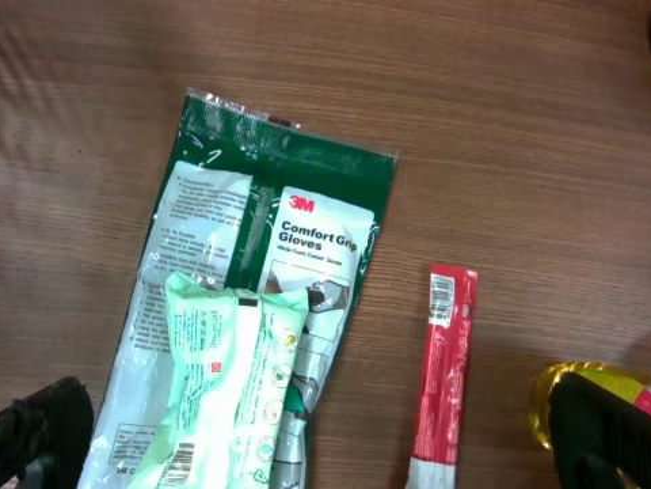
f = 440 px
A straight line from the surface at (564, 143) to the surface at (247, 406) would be 28.1 cm long.
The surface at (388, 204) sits 29.7 cm from the camera.
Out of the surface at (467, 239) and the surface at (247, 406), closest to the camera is the surface at (247, 406).
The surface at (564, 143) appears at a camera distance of 31.9 cm.
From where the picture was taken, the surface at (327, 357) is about 26.4 cm away.
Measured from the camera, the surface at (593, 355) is 30.3 cm away.
